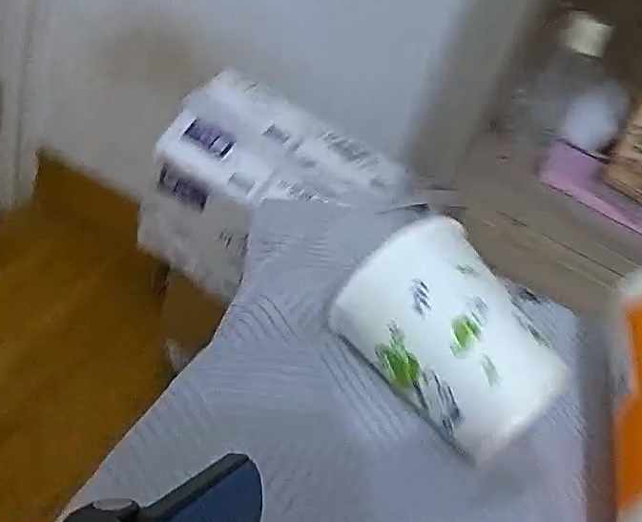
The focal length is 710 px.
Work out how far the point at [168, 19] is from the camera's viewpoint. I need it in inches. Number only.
46.6
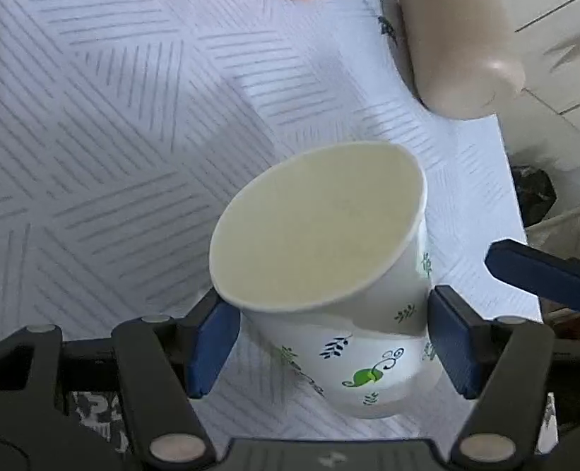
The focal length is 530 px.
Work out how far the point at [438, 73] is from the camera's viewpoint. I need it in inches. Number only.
12.7
